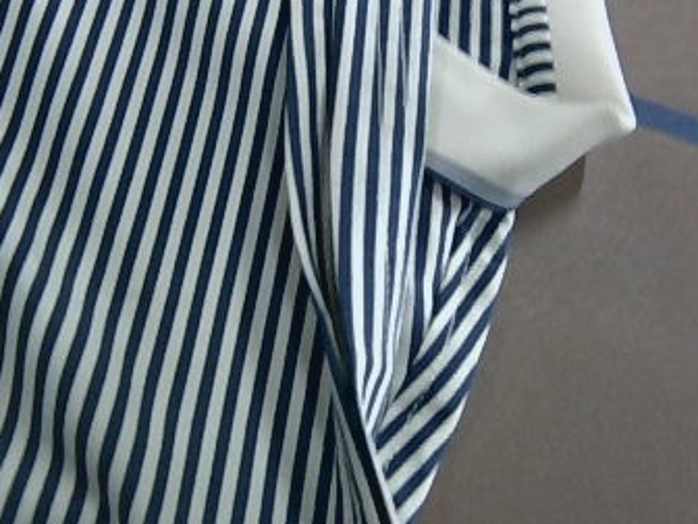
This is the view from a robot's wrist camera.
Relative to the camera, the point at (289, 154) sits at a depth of 237 millimetres.
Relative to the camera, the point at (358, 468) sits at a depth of 211 millimetres.
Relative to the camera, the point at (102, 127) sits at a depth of 245 millimetres.
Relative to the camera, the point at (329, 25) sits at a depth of 263 millimetres.
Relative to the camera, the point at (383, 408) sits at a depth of 230 millimetres.
